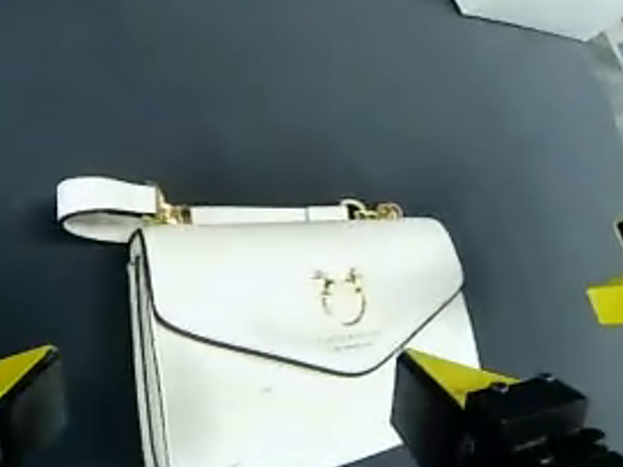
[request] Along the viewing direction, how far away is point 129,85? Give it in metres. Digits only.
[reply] 0.289
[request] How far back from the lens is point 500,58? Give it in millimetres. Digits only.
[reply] 526
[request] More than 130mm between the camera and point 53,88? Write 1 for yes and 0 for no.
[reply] 1
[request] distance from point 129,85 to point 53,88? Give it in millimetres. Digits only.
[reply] 50
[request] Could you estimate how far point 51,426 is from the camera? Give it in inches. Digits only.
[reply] 3.7
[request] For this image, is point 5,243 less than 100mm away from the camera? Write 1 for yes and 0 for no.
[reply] 0
